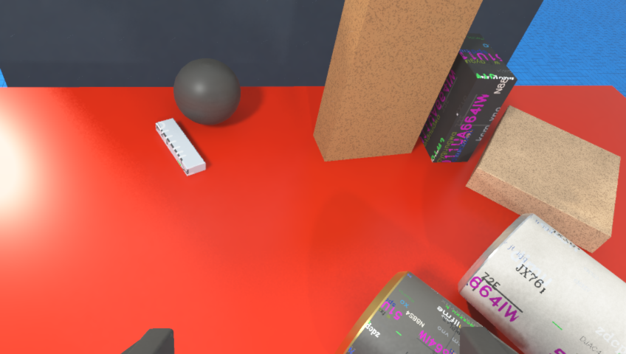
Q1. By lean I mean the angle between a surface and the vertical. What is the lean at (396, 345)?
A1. 58°

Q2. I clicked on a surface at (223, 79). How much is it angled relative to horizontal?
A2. 37°

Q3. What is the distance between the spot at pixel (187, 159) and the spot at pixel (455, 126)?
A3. 9 inches

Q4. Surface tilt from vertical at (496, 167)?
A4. 90°

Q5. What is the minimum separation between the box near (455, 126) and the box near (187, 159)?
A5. 8 inches

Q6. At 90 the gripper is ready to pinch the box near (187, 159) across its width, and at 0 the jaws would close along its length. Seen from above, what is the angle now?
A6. 54°

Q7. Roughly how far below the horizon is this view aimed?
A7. 46°

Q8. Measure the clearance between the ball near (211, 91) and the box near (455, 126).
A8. 7 inches

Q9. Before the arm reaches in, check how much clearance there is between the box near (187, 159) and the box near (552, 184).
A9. 9 inches

